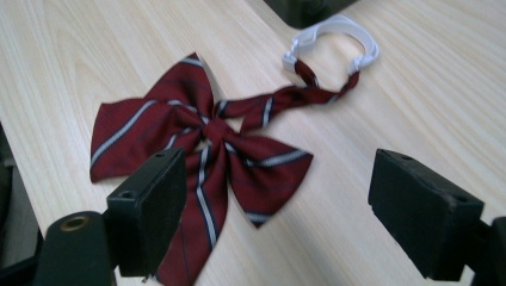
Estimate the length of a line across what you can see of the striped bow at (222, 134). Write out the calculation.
Actual size ≈ 12.7 cm
Endpoints: (168, 72), (283, 205)
Apparent size = sqrt((283 - 168)^2 + (205 - 72)^2) = 176 px
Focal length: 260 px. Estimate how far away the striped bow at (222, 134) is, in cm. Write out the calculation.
Depth = focal length * actual size / apparent size = 260 * 12.7 / 176 = 18.8 cm
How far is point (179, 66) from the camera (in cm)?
19.2
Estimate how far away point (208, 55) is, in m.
0.208
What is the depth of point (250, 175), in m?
0.168
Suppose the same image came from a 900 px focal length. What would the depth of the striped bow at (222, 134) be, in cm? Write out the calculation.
Depth = focal length * actual size / apparent size = 900 * 12.7 / 176 = 64.9 cm
